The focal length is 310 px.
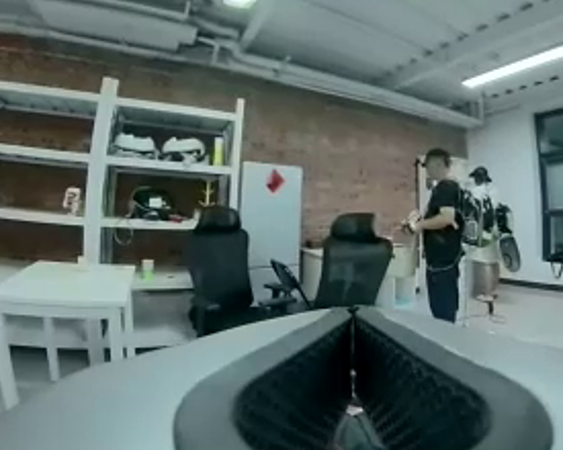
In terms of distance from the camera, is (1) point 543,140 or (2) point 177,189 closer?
(2) point 177,189

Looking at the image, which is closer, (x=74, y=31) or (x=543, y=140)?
(x=74, y=31)

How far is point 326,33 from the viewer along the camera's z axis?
8.762 feet

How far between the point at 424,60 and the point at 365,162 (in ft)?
4.732

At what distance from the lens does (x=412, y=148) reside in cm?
393.8

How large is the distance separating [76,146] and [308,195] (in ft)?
7.587

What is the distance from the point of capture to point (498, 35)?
6.525 ft

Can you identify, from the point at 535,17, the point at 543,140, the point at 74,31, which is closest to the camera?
the point at 535,17

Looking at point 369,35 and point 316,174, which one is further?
point 316,174

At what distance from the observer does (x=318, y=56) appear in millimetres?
3185

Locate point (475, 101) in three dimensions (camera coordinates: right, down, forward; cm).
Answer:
(300.5, -185.8, 389.3)

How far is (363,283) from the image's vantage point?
1799 mm

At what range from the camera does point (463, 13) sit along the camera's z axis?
6.391ft

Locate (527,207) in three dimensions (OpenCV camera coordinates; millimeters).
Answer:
(3520, -95, 3616)

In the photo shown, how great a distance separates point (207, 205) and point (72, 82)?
178.5 centimetres

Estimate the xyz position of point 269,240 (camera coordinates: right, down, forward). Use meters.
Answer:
(-0.102, 0.128, 2.611)

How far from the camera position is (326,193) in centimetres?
348.7

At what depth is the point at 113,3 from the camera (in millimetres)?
1919

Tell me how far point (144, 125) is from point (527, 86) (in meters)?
4.879

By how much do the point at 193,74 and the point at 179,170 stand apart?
118.6cm

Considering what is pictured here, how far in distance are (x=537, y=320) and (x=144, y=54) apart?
4.819m

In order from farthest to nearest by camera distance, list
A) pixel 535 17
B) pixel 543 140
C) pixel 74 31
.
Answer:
pixel 543 140 > pixel 74 31 > pixel 535 17

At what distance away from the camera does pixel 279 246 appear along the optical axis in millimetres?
2648
